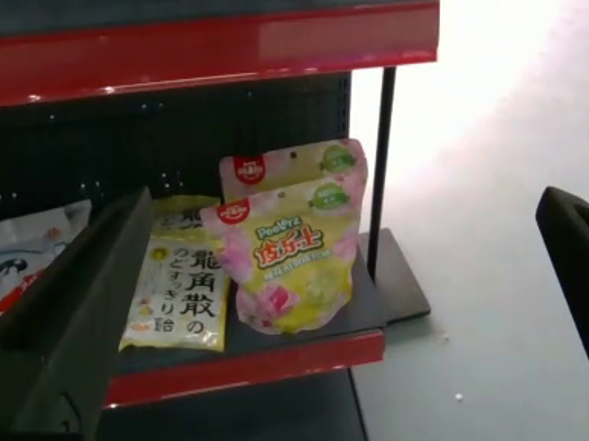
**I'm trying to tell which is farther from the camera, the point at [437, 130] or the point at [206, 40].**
I think the point at [437, 130].

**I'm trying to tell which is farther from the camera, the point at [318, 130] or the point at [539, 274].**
I think the point at [539, 274].

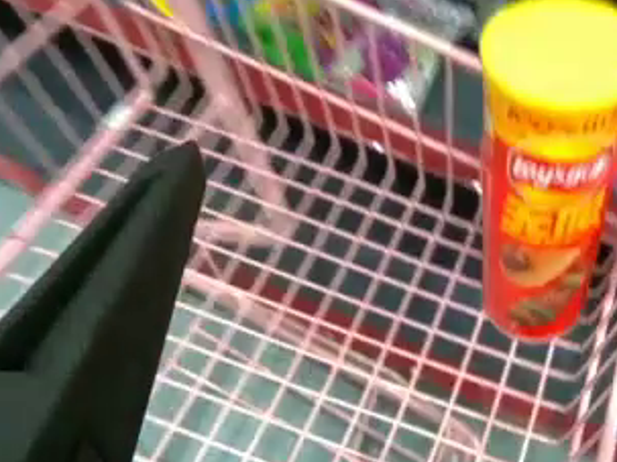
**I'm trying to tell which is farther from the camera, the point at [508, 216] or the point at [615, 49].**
I think the point at [508, 216].

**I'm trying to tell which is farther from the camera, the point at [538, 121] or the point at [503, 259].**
I think the point at [503, 259].

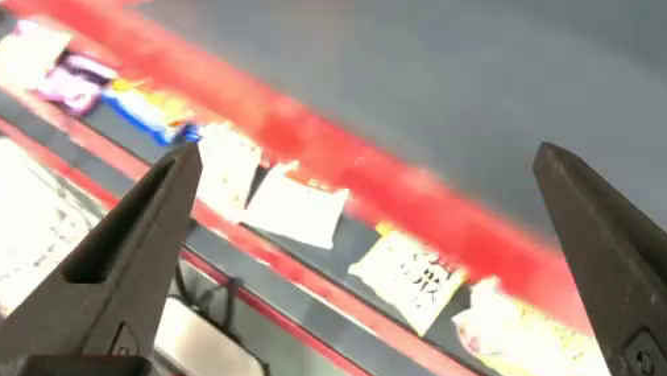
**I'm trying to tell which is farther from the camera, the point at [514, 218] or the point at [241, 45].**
I think the point at [241, 45].

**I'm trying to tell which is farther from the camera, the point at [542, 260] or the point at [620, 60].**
I think the point at [620, 60].

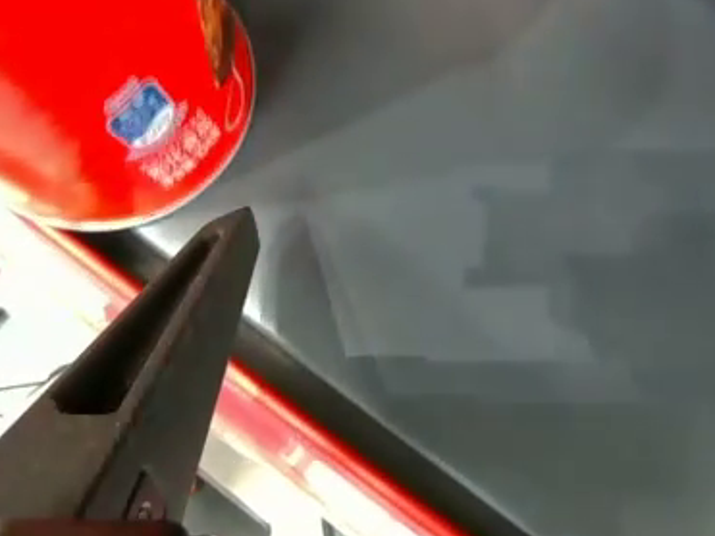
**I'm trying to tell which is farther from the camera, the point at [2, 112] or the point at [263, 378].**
I think the point at [263, 378].

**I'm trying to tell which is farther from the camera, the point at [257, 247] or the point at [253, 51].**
I think the point at [253, 51].

